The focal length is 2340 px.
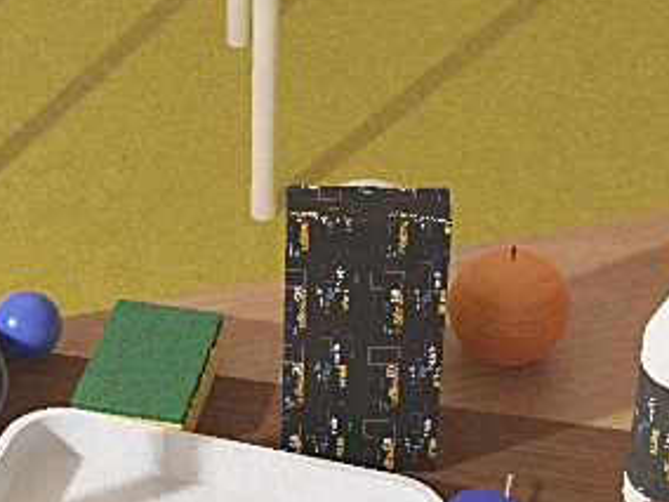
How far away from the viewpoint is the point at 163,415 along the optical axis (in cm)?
133.1

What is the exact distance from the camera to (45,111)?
2.790 m

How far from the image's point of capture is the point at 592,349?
144.4 centimetres

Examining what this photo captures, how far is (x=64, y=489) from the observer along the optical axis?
1317 mm
